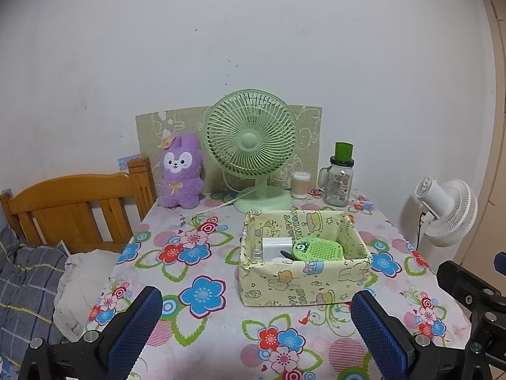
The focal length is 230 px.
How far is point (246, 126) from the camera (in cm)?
45.9
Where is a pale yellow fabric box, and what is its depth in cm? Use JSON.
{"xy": [304, 286], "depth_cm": 32.2}
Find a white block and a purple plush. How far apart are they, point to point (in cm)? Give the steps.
White block: pixel (276, 245), depth ≈ 42.0 cm
Purple plush: pixel (180, 171), depth ≈ 62.0 cm
Difference in the image plane ≈ 31.7 cm
Depth difference = 62.0 − 42.0 = 20.0 cm
Straight-line distance = √(difference in the image plane² + depth difference²) = √(31.7² + 20.0²) = 37.5 cm
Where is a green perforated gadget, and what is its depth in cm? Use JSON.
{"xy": [317, 249], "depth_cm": 40.0}
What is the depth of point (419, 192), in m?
0.701
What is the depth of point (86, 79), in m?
0.496
